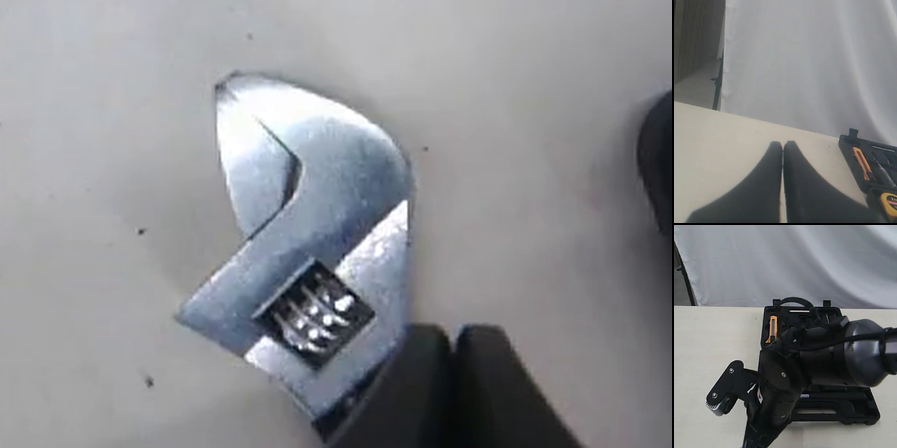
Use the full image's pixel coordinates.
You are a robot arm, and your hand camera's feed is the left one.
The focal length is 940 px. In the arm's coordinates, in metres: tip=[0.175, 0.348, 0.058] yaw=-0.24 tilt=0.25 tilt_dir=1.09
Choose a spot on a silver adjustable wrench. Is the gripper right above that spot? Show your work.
Silver adjustable wrench: pixel (303, 240)
Where the gripper would land: (410, 300)
Offset right in the image: about -0.020 m
Offset up in the image: about 0.012 m
Image right, in the arm's axes = (cos(yaw), sin(yaw)) = (cos(-0.24), sin(-0.24)) = (0.971, -0.238)
Image up, in the arm's axes = (-sin(yaw), cos(yaw)) = (0.238, 0.971)
Move = offset right * image right + offset up * image up = -0.020 * (0.971, -0.238) + 0.012 * (0.238, 0.971) = (-0.017, 0.016) m
Goal = tip + move = (0.175, 0.348) + (-0.017, 0.016) = (0.158, 0.364) m
Distance to move = sqrt((-0.017)^2 + 0.016^2) = 0.023 m
Lined up (within 0.02 m)? 0.023 >= 0.02, so no
